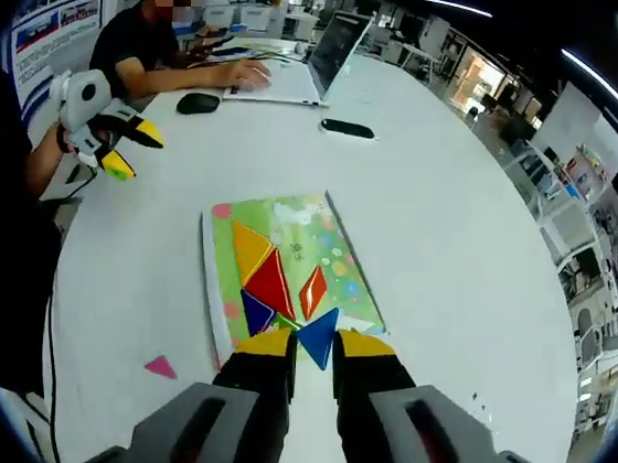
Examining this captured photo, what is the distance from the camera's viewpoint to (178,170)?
0.330 m

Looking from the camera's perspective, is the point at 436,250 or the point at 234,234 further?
the point at 436,250

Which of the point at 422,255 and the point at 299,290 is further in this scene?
the point at 422,255

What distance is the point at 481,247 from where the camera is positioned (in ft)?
1.248

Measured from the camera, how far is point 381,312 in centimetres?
24.5

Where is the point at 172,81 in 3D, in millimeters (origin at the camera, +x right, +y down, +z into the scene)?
(-376, -405, 456)

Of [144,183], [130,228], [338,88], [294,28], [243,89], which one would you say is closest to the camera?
[130,228]

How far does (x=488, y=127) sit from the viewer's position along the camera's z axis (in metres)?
3.526

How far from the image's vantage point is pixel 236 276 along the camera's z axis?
0.774 feet

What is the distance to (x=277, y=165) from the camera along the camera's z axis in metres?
0.379

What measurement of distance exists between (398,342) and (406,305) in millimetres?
52

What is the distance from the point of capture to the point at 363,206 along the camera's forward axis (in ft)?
1.200

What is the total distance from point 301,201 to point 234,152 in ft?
0.545

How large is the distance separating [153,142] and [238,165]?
0.154 m

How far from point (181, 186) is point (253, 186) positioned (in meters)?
0.114

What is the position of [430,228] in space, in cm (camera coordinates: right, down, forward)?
(21.5, -0.3, 37.3)

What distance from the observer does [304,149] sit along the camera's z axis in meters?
0.419

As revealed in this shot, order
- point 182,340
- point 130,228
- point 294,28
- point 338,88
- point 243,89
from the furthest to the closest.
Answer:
point 294,28
point 338,88
point 243,89
point 130,228
point 182,340

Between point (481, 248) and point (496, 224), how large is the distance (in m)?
0.140

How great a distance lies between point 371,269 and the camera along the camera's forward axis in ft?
0.997

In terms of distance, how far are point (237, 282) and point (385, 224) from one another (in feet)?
0.785

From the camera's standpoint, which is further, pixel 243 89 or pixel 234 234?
pixel 243 89

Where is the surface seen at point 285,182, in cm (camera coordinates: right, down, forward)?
(-3.7, -7.7, 36.1)
